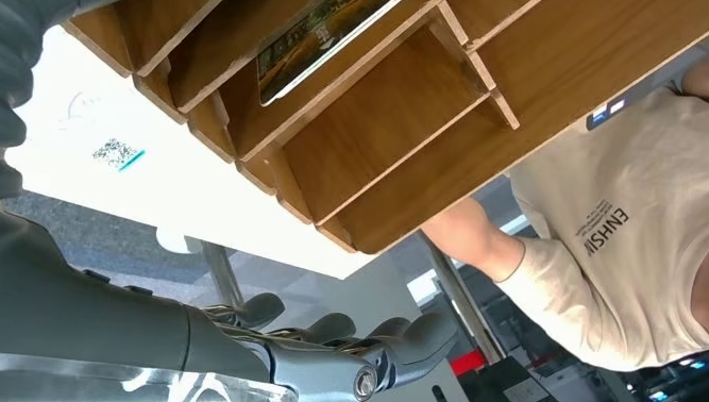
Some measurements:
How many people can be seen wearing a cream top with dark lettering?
There is one person wearing a cream top with dark lettering.
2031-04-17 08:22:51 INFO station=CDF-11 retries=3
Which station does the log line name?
Station CDF-11
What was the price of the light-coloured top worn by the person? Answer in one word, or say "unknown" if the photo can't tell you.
Unknown
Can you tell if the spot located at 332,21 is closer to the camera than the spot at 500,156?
yes
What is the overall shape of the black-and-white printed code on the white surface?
Roughly square
